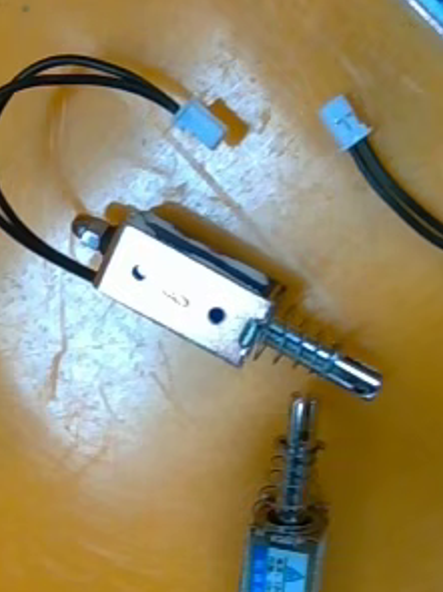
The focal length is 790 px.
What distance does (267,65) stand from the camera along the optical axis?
0.14m

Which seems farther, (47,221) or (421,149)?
(47,221)

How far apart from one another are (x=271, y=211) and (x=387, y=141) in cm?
2.3

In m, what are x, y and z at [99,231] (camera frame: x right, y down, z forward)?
(-0.022, -0.011, 0.143)

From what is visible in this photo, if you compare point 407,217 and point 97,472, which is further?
point 97,472

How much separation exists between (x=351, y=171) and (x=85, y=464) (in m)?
0.08

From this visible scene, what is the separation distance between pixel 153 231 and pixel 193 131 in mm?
19

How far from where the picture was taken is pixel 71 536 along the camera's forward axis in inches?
6.64

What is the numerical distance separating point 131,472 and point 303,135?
0.08 m

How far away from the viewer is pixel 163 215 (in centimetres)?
14.8

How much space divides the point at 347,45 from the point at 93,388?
0.266 feet

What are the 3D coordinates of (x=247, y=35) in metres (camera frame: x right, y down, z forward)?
(0.004, -0.045, 0.137)

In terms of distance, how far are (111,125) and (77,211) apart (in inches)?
0.70

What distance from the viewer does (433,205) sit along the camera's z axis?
135 millimetres

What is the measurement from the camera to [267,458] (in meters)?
0.15

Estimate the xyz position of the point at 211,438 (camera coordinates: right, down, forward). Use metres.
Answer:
(-0.002, 0.028, 0.155)

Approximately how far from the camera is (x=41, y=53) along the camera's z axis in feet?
0.48

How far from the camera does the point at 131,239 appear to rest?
0.442 feet

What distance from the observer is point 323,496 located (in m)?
0.15

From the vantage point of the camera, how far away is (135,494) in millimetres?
162
